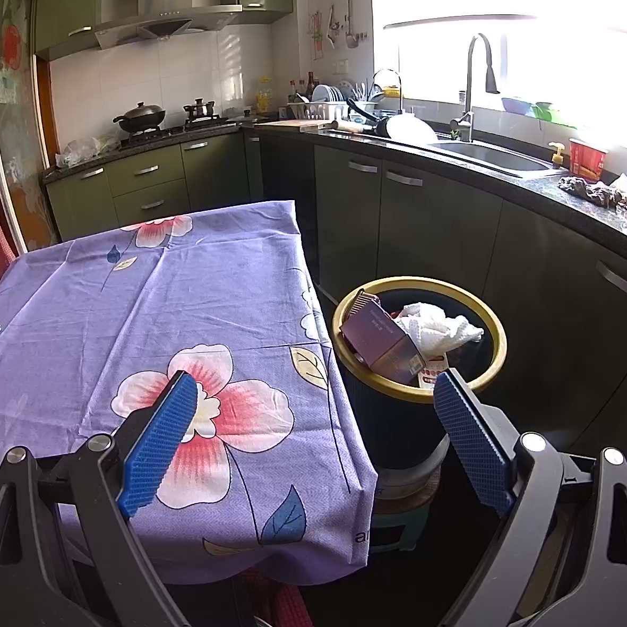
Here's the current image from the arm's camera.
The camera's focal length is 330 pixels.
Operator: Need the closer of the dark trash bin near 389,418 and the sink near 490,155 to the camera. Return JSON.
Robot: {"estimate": "dark trash bin"}
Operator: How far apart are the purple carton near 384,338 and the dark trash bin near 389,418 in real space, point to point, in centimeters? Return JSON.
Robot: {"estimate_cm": 12}
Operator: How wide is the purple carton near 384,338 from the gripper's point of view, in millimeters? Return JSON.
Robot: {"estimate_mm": 52}
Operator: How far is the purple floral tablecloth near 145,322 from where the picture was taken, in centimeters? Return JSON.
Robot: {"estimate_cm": 36}
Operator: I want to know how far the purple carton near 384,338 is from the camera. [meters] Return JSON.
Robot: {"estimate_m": 0.35}
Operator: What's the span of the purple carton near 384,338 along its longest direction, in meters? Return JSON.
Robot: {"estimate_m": 0.11}
